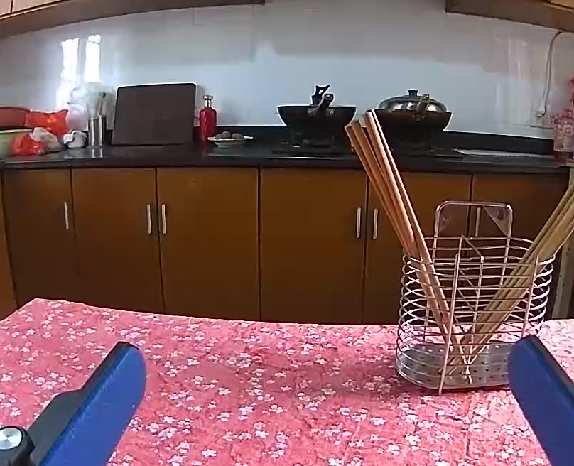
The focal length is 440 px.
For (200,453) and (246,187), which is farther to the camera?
(246,187)

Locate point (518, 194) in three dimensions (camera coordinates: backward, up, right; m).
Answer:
(-1.441, 0.136, 0.842)

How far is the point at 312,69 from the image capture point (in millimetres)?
1936

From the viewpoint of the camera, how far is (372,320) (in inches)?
63.09

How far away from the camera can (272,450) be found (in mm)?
305

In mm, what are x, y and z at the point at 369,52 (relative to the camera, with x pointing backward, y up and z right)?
(-1896, 842, 375)

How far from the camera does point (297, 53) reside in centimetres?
192.5

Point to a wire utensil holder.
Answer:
(475,313)

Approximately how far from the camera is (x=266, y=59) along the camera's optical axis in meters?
1.943

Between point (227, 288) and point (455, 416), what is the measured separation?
4.330ft

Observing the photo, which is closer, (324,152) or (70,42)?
(324,152)

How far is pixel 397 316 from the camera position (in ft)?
5.229

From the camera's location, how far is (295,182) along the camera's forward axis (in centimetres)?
149.3

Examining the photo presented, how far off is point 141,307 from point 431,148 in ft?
4.397

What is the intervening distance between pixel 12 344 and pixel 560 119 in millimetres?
2266

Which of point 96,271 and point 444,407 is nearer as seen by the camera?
point 444,407

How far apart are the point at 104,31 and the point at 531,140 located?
2258 mm

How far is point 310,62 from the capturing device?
6.332 feet
